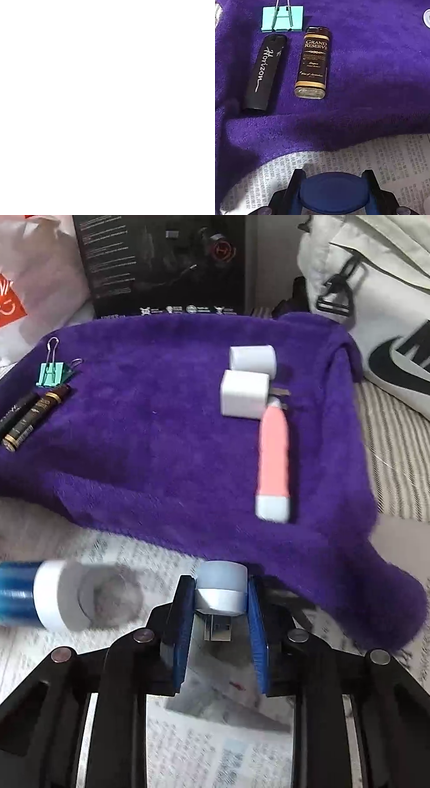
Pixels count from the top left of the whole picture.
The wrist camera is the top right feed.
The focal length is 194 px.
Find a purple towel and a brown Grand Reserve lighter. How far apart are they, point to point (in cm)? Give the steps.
Purple towel: pixel (384, 83), depth: about 16.1 cm
Brown Grand Reserve lighter: pixel (313, 63), depth: about 14.8 cm
Gap in the image plane: about 6.2 cm
Depth gap = 16.1 - 14.8 = 1.3 cm
Distance = sqrt(gap in the image plane^2 + depth gap^2) = sqrt(6.2^2 + 1.3^2) = 6.3 cm
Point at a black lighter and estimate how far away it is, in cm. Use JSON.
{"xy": [265, 72], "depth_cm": 13.8}
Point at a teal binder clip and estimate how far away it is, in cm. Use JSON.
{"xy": [283, 19], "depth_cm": 16.8}
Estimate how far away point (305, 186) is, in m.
0.101
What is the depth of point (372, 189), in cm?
9.6
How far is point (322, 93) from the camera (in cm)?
14.1
